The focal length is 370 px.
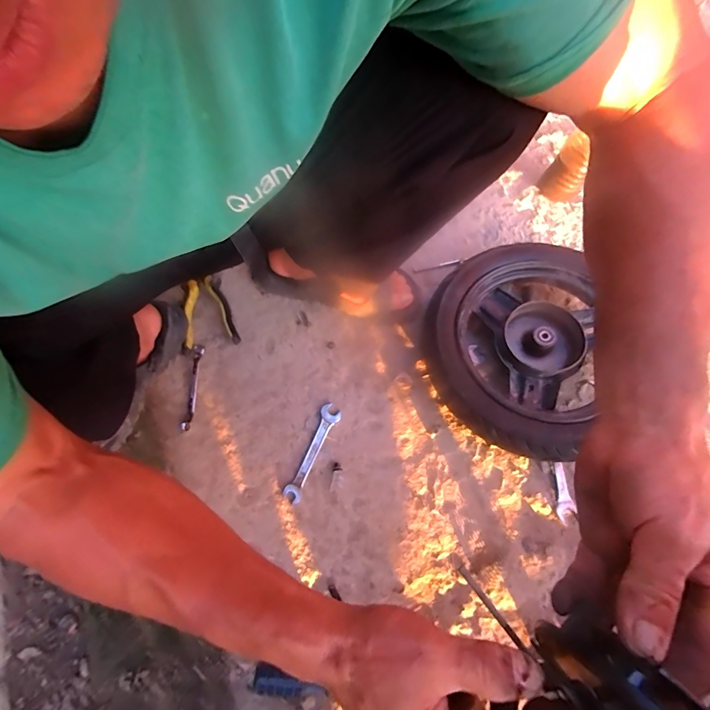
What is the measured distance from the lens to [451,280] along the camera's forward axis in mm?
619

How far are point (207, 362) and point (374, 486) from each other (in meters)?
0.33

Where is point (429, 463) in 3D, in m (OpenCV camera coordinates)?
(0.114, 0.168, 0.564)

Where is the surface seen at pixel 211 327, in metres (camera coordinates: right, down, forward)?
(-0.244, -0.047, 0.626)

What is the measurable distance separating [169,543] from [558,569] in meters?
0.53

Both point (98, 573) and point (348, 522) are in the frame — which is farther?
point (348, 522)

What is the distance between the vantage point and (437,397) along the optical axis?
0.60 metres

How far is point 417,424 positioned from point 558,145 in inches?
29.57

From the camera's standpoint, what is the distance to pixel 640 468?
0.21 meters

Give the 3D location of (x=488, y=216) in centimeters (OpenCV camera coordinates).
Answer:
(27.5, -28.4, 75.3)

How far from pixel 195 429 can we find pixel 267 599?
37.6 centimetres

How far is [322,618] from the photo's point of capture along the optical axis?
233mm

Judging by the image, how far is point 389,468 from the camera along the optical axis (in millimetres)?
557

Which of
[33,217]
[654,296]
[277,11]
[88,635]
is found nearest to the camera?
[277,11]

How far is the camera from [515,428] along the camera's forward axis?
0.50 metres

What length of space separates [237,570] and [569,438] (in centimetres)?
44.5

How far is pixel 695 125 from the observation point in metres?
0.23

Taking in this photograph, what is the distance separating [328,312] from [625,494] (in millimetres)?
500

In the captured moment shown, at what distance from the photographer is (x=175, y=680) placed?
18.13 inches

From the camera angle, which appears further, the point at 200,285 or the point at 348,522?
the point at 200,285

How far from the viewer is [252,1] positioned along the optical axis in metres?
0.17

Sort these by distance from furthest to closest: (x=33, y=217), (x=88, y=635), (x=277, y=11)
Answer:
(x=88, y=635) > (x=33, y=217) > (x=277, y=11)

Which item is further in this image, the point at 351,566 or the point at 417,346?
the point at 417,346
